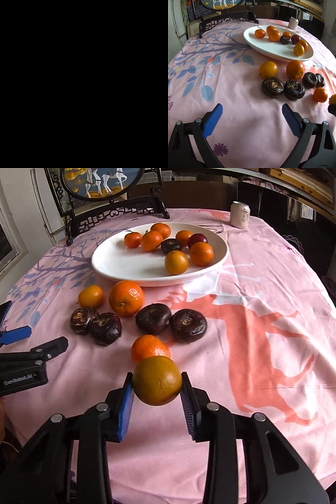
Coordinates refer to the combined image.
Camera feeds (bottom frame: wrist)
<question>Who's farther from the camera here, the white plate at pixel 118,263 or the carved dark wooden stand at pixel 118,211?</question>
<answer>The carved dark wooden stand is farther.</answer>
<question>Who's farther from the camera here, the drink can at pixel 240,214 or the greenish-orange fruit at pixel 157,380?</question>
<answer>The drink can is farther.</answer>
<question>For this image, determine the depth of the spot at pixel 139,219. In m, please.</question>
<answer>About 0.471 meters.</answer>
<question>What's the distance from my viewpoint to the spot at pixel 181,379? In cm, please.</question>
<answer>Depth: 10.5 centimeters.</answer>
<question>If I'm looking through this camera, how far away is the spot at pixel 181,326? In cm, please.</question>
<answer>Its depth is about 16.9 centimeters.</answer>
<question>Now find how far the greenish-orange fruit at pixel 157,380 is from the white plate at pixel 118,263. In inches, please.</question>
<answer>~10.1 inches</answer>
